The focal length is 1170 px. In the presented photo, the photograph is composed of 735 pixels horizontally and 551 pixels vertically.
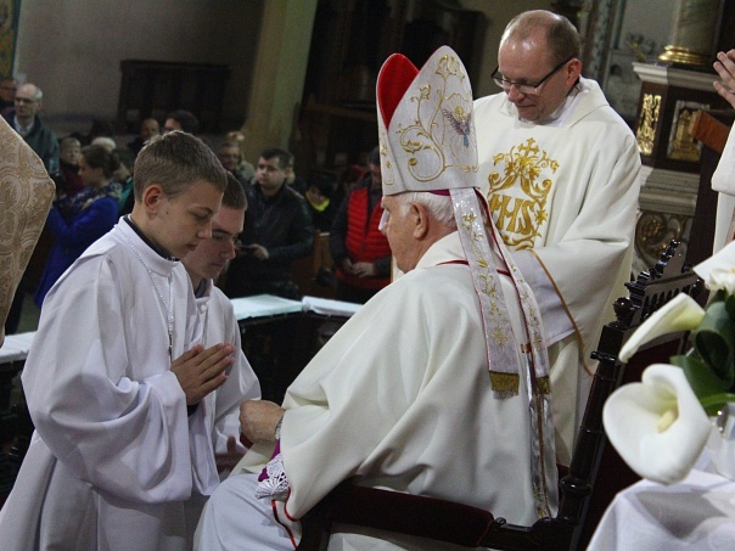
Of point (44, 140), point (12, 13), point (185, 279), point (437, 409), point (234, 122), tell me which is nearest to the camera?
point (437, 409)

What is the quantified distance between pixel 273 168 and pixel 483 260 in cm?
467

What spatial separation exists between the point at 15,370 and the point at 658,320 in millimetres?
3684

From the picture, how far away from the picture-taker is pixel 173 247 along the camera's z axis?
311 centimetres

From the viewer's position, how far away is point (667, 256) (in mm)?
2870

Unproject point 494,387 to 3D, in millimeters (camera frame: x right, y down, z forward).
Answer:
(296, 260, 2714)

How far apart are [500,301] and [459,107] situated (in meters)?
0.54

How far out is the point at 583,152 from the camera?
3825 millimetres

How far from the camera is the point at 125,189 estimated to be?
7540 mm

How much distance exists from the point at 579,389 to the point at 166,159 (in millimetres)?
1522

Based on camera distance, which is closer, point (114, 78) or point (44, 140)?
point (44, 140)

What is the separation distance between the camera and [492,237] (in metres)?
2.93

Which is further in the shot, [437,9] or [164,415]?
[437,9]

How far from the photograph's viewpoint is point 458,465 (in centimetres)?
267

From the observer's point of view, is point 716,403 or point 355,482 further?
point 355,482

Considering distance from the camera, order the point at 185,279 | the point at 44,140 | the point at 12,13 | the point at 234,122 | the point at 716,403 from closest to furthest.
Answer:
the point at 716,403 < the point at 185,279 < the point at 44,140 < the point at 12,13 < the point at 234,122

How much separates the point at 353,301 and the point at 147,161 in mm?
4591

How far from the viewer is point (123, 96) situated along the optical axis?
1181 cm

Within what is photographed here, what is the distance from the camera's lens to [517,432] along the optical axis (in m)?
2.74

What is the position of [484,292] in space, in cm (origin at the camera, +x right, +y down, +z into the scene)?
(28, 4, 277)

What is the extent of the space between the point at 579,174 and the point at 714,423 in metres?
2.23

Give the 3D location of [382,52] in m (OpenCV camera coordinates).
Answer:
(0.17, -2.56, 13.40)

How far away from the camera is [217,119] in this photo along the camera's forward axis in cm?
1264
